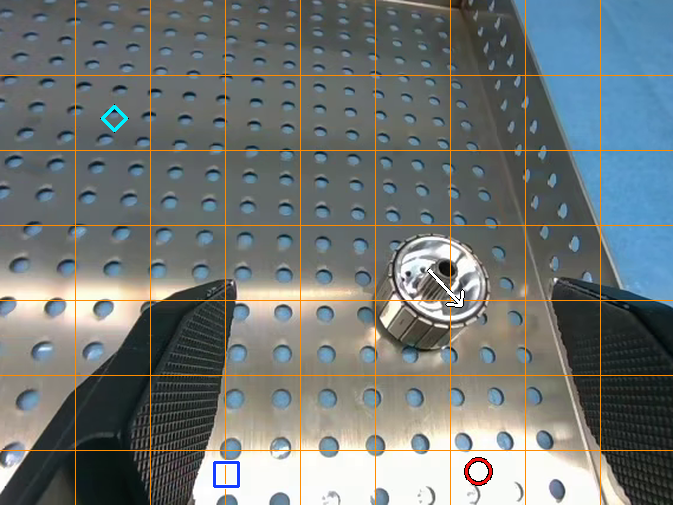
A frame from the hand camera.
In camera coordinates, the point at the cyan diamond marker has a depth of 22.9cm.
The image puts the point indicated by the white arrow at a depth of 18.3cm.
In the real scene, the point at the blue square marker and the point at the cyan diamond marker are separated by 17.3cm, point to point.
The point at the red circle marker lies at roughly 17.9cm from the camera.
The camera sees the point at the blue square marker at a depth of 16.2cm.
